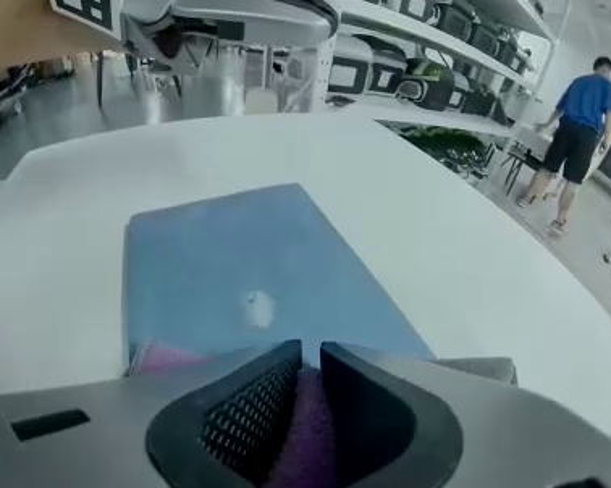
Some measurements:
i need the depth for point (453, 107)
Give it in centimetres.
Its depth is about 128.4 centimetres.
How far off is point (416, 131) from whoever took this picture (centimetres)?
About 147.0 centimetres.
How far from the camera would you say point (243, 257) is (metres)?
Maybe 0.155 metres.
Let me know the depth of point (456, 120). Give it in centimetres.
Roughly 117.5 centimetres from the viewpoint.
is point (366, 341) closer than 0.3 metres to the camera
Yes.
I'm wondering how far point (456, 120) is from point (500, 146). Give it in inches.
40.9 inches or so.
